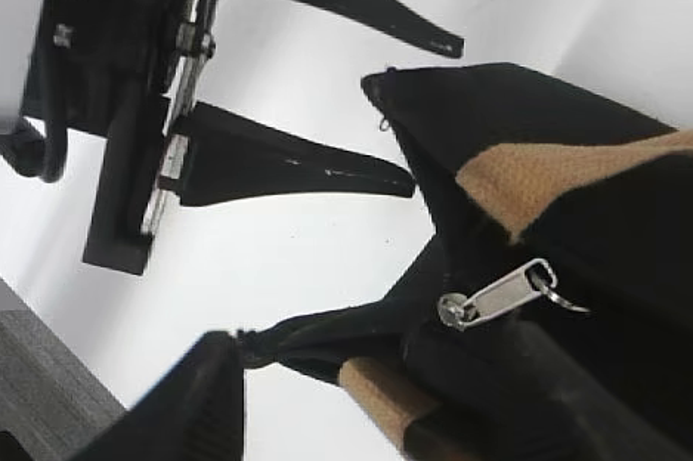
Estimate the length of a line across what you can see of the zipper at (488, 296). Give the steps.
True size ≈ 3.1 cm
Edge pixels: (438, 304), (556, 287)
Apparent size = √((556 − 438)² + (304 − 287)²) = 119 px
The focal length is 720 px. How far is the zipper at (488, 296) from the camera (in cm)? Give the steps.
Depth = focal length × true size / apparent size = 720 × 3.1 / 119 = 18.8 cm
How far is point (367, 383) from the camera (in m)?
0.204
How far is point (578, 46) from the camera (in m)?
0.365
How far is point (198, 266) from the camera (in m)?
0.481
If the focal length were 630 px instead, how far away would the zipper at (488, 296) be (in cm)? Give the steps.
Depth = focal length × true size / apparent size = 630 × 3.1 / 119 = 16.4 cm
